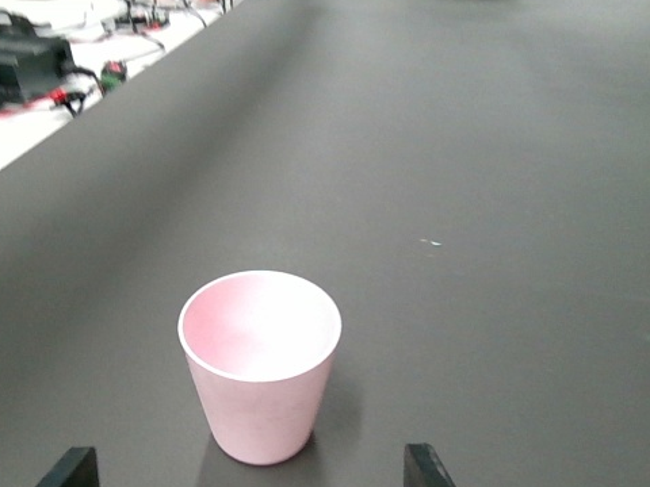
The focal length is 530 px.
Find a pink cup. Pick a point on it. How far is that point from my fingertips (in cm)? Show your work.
Where the fingertips would meet: pixel (254, 481), depth ≈ 16.4 cm
Pink cup: pixel (257, 364), depth ≈ 29.5 cm
Forward = object depth - fingertip depth = 29.5 - 16.4 = 13.1 cm
Right of the fingertips ≈ -0.6 cm
Down from the fingertips ≈ -1.6 cm
Total distance = √(forward² + right² + down²) = √(13.1² + (-0.6)² + (-1.6)²) = 13.2 cm
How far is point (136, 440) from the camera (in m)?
0.291
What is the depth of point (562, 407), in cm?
31.4
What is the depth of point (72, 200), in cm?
48.9
